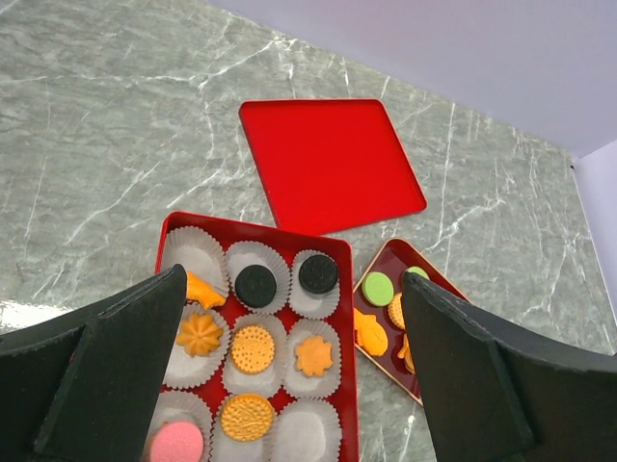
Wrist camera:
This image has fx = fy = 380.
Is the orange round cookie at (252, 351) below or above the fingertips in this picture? Below
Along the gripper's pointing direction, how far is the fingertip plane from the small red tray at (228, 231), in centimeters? ~17.2 cm
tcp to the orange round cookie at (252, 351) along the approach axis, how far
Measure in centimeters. ~6.9 cm
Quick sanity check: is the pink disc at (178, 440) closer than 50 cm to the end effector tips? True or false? True
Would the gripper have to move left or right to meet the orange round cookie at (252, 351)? Left
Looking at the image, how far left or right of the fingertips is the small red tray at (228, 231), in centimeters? 8.0 cm left
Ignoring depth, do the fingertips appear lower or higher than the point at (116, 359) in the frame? Higher
